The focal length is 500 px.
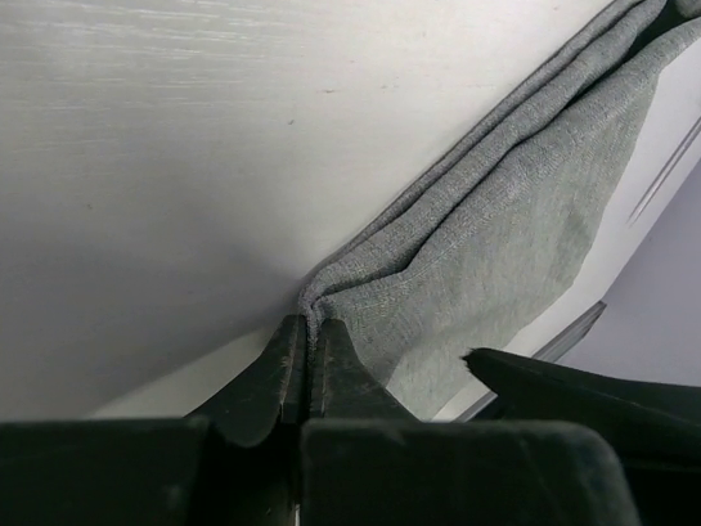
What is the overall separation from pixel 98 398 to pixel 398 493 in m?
0.104

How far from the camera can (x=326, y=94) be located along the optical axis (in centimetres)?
11.0

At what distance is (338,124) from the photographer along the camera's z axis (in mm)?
119

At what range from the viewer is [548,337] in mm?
630

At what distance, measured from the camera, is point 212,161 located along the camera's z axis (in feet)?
0.322

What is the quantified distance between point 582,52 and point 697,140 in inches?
16.90

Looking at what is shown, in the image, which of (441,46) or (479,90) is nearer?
(441,46)

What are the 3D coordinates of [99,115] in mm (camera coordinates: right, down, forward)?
(-39, -23, 77)

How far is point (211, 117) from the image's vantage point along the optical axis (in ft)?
0.303

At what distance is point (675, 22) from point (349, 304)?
0.183m

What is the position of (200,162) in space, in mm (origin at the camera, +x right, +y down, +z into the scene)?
(-29, -19, 96)

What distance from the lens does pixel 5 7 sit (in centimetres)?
6.1

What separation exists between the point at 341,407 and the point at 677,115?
40.5cm

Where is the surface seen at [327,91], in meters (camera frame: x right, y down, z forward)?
(-0.005, -0.037, 0.110)

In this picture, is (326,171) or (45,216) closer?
(45,216)

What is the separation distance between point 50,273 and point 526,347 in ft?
1.741

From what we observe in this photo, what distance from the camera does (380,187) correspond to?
0.485ft

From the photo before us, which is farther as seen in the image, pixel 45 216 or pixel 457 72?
pixel 457 72

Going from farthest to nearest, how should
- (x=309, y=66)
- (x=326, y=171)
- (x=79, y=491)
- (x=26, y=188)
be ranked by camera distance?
(x=326, y=171) > (x=309, y=66) > (x=26, y=188) > (x=79, y=491)

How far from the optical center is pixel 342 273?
0.154 metres

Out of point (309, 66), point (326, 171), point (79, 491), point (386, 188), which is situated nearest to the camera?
point (79, 491)

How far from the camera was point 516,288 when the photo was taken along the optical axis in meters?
0.295

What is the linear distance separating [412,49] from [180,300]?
0.266 feet
